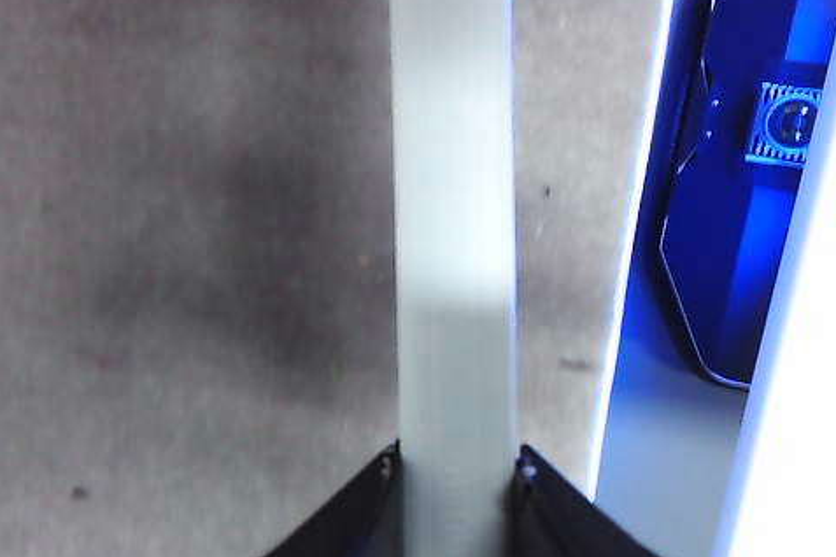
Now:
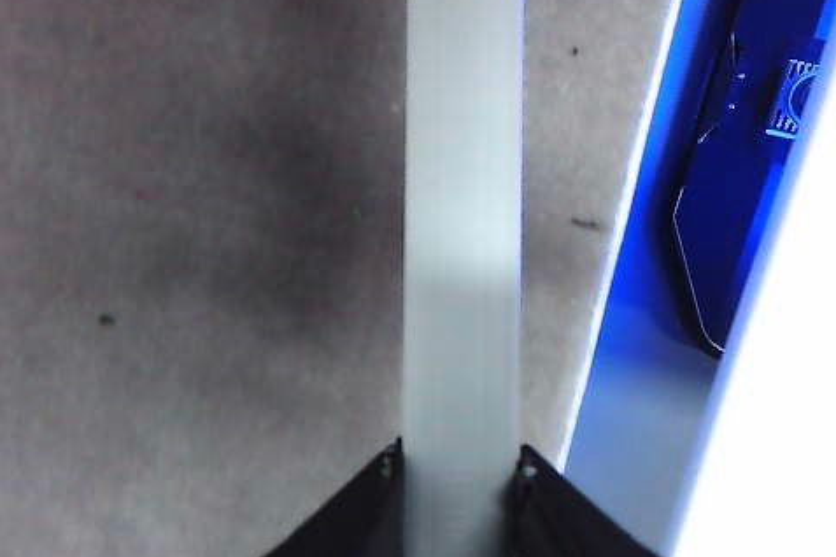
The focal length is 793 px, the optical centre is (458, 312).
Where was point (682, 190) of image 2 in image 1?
[666, 220]
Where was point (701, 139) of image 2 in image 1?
[680, 168]
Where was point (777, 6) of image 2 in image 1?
[745, 29]
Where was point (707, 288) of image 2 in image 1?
[700, 316]
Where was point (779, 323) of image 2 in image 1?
[787, 458]
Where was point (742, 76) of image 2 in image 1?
[716, 102]
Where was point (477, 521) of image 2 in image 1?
moved
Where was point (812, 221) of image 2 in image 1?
[813, 351]
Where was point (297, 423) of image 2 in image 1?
out of view
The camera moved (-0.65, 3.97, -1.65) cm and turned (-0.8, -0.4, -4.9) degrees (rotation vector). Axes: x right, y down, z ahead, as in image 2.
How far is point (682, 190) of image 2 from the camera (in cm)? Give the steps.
Same point in image 1: (666, 220)
Lens distortion: small
Without the rotation = (666, 220) rotated by (0.8, 0.4, 4.9) degrees = (680, 227)
Parallax in y = 227 - 190 = 37 px
Pixels from centre = 227 - 312 = -85 px
Depth = (focal length * move down - pixels from centre * move ahead) / parallax = (793 * 3.97 - (-85) * (-1.65)) / 37 = (3148.21 - 140.25) / 37 = 3007.96 / 37 = 81.3 cm
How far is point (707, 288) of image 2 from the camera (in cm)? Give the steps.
Same point in image 1: (700, 316)
Lens distortion: small
Without the rotation = (700, 316) rotated by (0.8, 0.4, 4.9) degrees = (705, 326)
Parallax in y = 326 - 288 = 38 px
Pixels from centre = 326 - 312 = 14 px
Depth = (focal length * move down - pixels from centre * move ahead) / parallax = (793 * 3.97 - 14 * (-1.65)) / 38 = (3148.21 - (-23.1)) / 38 = 3171.31 / 38 = 83.5 cm
